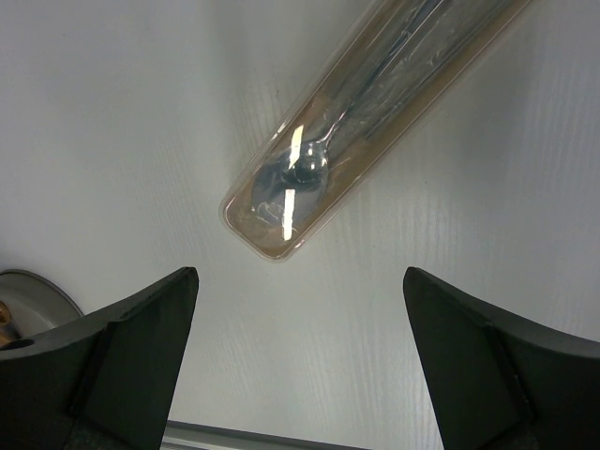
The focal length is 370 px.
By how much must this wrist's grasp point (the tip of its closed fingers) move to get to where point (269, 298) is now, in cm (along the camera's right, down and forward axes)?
(-2.2, 3.0, 11.1)

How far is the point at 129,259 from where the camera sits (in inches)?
10.95

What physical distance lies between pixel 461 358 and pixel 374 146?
0.116 metres

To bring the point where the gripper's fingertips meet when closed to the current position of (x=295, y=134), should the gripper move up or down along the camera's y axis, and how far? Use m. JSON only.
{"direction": "up", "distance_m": 0.068}

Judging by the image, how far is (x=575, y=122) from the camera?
6.60 inches

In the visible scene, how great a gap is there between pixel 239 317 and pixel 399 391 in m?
0.130

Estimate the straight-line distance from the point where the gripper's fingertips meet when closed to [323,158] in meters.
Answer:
0.070

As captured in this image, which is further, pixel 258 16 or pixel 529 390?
pixel 258 16

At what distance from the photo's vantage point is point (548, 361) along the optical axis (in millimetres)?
62

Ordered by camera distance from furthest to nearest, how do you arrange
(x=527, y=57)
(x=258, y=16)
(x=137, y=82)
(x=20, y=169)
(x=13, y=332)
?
(x=13, y=332), (x=20, y=169), (x=137, y=82), (x=258, y=16), (x=527, y=57)

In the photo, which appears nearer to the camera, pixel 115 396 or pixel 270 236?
pixel 115 396

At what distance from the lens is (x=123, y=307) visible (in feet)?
0.328

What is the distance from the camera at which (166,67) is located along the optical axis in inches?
8.10

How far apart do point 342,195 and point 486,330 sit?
11.9 cm

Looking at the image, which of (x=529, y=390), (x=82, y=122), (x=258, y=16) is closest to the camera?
(x=529, y=390)

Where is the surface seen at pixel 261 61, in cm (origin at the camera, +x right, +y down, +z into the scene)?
(-2.2, -8.8, 19.2)

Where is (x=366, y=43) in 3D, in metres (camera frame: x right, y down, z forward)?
(0.028, -0.084, 0.165)

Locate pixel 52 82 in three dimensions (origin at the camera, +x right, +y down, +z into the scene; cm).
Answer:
(-15.9, -9.3, 22.8)

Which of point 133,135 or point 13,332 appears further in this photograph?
point 13,332

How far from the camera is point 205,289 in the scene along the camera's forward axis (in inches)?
10.68

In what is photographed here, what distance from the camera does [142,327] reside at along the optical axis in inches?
3.93

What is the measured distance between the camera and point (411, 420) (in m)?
0.279

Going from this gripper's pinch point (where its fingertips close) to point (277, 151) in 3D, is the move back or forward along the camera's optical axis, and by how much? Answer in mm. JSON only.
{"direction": "forward", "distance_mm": 42}

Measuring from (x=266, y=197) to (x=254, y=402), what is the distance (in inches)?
8.12

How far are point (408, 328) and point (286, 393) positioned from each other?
0.403 ft

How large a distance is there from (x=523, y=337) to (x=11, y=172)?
33.4 centimetres

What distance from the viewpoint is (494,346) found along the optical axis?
0.080 m
